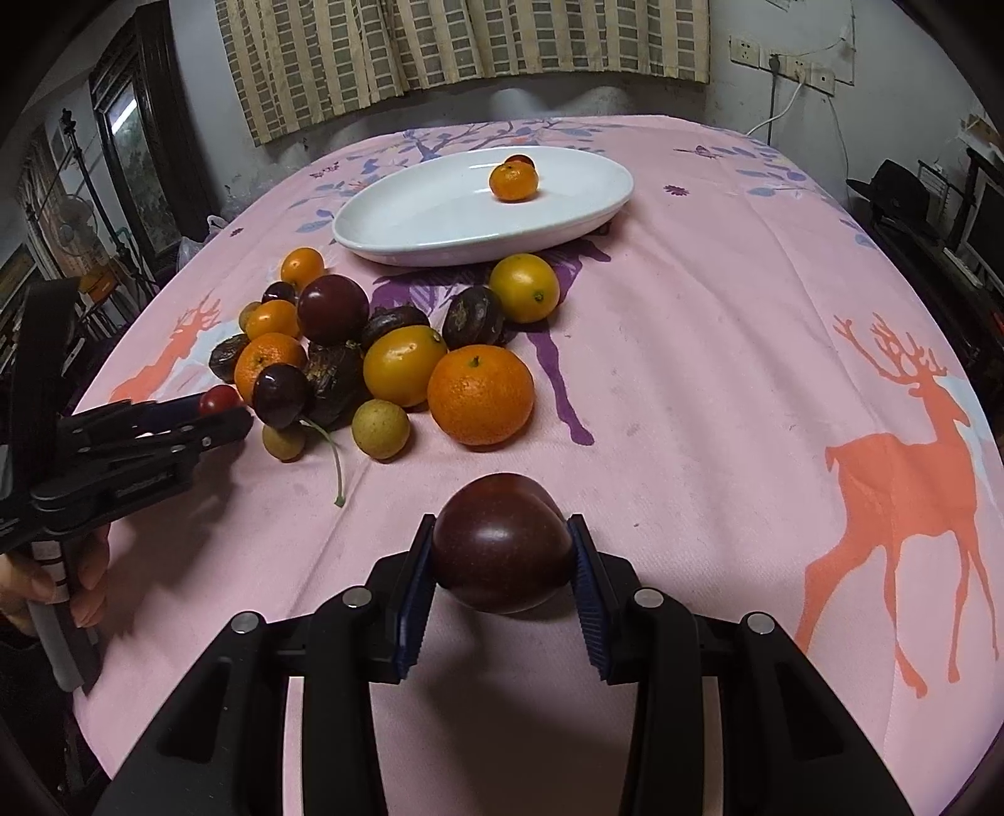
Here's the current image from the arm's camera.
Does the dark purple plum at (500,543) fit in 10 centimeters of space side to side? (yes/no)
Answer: Yes.
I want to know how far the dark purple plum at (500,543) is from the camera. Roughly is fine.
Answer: Looks like 10 centimeters.
